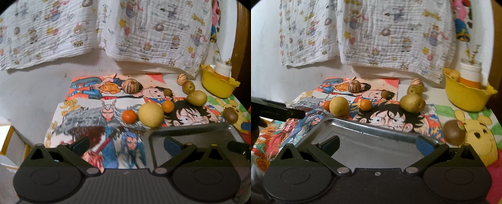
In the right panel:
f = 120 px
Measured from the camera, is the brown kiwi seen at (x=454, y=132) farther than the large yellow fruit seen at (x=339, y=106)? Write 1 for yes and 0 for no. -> 0
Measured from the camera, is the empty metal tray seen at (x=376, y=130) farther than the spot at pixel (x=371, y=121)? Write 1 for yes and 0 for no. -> 0
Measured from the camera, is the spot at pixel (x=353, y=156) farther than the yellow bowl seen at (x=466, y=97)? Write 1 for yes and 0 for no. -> 0
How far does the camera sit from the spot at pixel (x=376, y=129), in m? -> about 0.259 metres
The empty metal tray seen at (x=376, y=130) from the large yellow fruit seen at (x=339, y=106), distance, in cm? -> about 11.8 centimetres
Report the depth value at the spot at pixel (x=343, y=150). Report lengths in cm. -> about 22.3 centimetres
